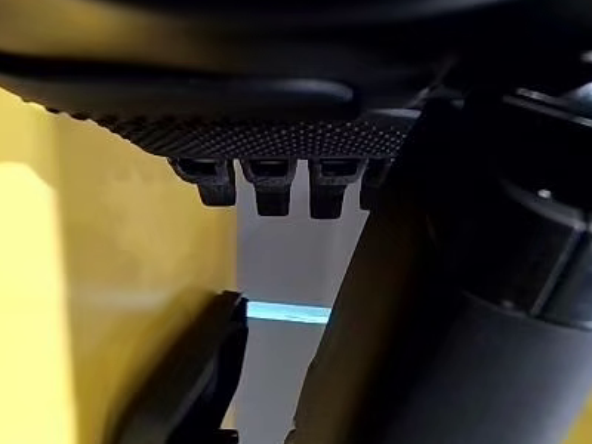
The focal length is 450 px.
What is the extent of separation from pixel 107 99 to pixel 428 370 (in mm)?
59

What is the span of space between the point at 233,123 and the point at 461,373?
55mm

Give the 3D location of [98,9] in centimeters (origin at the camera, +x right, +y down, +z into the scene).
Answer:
(-2.2, -2.4, 5.3)

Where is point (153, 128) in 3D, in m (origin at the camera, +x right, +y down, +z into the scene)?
(-0.026, -0.017, 0.084)

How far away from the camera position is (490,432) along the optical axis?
0.061 meters

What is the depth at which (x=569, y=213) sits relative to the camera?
4.9cm

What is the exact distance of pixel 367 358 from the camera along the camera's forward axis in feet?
0.212

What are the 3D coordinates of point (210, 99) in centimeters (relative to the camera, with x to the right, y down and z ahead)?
(-1.2, -1.7, 6.5)

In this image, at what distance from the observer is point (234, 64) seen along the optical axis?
0.191ft

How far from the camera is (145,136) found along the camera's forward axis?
87mm

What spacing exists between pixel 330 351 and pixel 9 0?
0.065 metres

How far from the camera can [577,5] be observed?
0.047m

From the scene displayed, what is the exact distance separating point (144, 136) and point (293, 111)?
0.115 ft

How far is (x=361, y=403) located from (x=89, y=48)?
6.1 centimetres

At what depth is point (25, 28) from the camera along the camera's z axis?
57 mm

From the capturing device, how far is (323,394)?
76 mm

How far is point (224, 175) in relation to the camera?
0.135 metres
